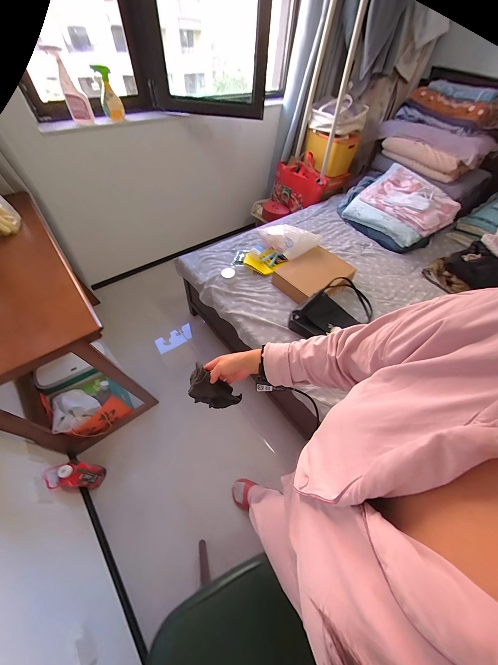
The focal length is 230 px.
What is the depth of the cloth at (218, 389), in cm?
54.4
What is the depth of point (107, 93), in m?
1.140
